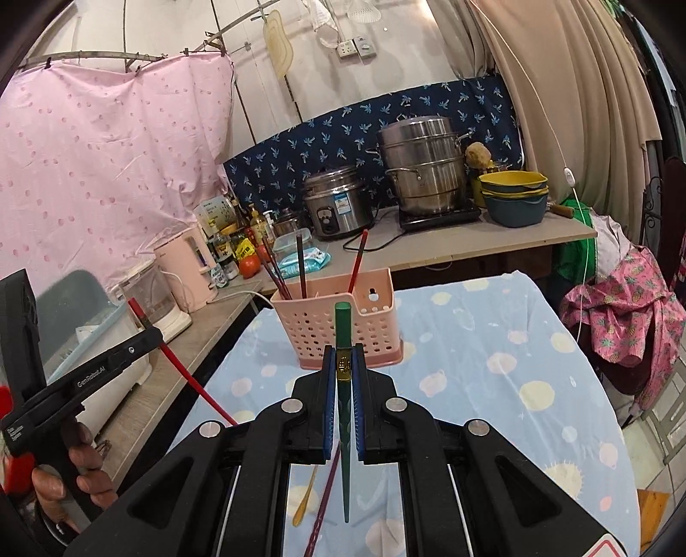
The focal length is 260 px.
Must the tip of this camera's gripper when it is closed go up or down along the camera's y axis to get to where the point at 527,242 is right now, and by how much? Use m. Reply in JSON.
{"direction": "up", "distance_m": 0.157}

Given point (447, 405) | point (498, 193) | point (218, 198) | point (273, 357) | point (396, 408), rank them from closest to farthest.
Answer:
1. point (396, 408)
2. point (447, 405)
3. point (273, 357)
4. point (498, 193)
5. point (218, 198)

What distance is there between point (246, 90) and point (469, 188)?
1230mm

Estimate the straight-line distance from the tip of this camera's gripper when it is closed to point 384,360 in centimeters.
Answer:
30.8

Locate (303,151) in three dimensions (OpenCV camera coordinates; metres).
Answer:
(-0.192, -0.638, 1.117)

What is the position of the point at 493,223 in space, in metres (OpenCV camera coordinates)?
(0.479, -0.207, 0.743)

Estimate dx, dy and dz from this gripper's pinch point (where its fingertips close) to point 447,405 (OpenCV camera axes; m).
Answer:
(0.136, 0.121, 0.185)

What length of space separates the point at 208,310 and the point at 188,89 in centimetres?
105.7

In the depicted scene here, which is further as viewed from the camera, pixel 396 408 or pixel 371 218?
pixel 371 218

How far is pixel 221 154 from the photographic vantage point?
1168 millimetres

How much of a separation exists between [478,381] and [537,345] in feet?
0.41

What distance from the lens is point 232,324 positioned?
2.195 feet

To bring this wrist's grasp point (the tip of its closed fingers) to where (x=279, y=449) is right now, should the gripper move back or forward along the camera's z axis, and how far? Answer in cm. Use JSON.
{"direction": "back", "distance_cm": 7.5}

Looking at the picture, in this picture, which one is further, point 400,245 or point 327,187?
point 327,187

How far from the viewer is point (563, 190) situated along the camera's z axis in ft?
2.64

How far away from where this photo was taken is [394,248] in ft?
2.56

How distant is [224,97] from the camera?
3.365 feet

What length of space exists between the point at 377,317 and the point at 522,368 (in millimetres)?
235

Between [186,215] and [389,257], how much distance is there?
0.92 meters

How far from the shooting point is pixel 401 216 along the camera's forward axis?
906mm

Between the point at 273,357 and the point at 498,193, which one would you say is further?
the point at 498,193

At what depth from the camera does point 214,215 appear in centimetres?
114.5

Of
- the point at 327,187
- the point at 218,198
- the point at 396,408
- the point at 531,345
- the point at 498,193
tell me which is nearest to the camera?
the point at 396,408

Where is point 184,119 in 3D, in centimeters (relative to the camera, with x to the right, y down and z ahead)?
(-73.2, -77.1, 86.6)

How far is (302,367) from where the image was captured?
46.5 centimetres

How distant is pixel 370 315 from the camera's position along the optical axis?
1.244 feet

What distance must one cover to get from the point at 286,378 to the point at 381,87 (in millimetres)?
1269
